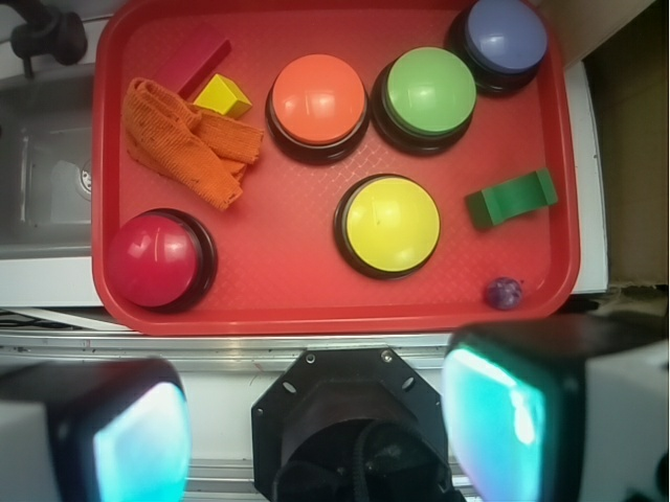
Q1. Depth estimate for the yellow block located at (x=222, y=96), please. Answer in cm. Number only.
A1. 26.9

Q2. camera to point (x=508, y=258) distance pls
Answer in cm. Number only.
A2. 29.6

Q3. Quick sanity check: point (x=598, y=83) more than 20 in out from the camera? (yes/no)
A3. no

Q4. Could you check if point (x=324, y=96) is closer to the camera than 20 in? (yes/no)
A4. yes

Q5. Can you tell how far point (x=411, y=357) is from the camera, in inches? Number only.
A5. 11.2

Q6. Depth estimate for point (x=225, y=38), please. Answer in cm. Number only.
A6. 27.8

